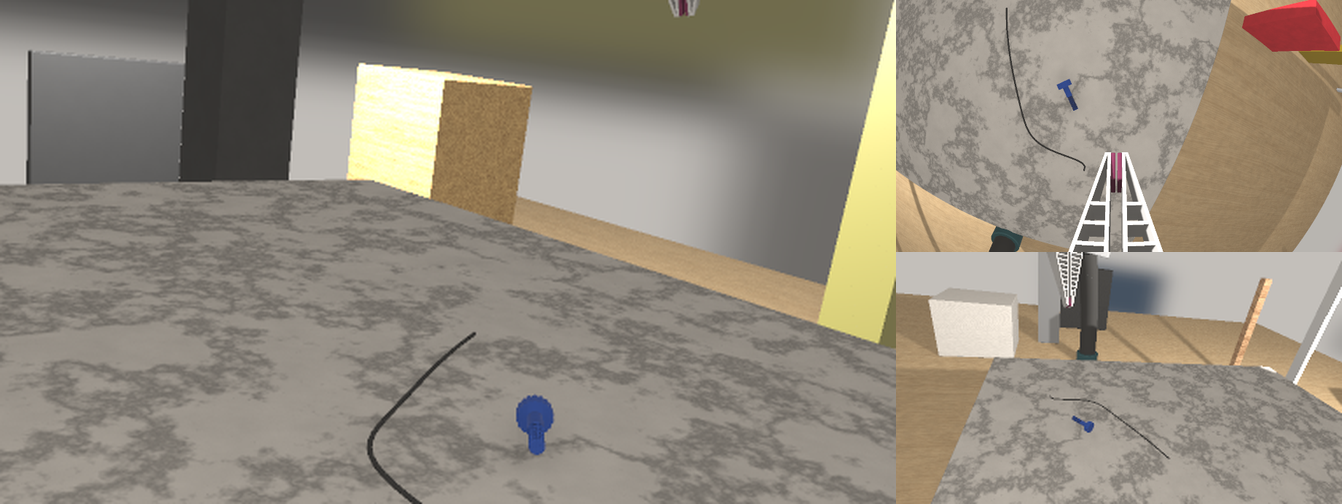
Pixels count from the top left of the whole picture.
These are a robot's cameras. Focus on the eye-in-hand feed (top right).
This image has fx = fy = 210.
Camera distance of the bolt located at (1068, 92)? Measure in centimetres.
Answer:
39.2 cm
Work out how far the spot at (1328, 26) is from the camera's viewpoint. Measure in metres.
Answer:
0.626 m
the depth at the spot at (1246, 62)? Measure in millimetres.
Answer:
1299 mm
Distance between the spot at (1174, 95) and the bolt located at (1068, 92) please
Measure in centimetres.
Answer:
23.1 cm
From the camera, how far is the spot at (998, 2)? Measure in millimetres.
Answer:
335 mm
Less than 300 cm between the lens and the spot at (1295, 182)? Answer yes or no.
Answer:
Yes
